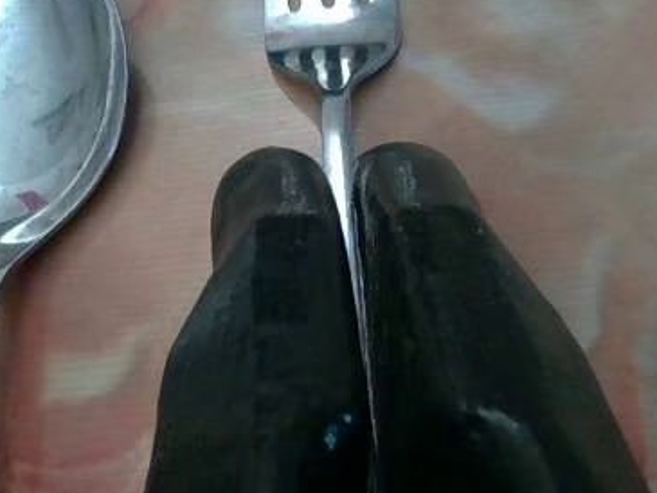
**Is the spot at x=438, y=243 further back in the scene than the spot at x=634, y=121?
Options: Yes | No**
No

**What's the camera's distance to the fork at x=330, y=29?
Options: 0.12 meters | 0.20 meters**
0.12 meters

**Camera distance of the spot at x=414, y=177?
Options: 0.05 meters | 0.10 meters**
0.10 meters

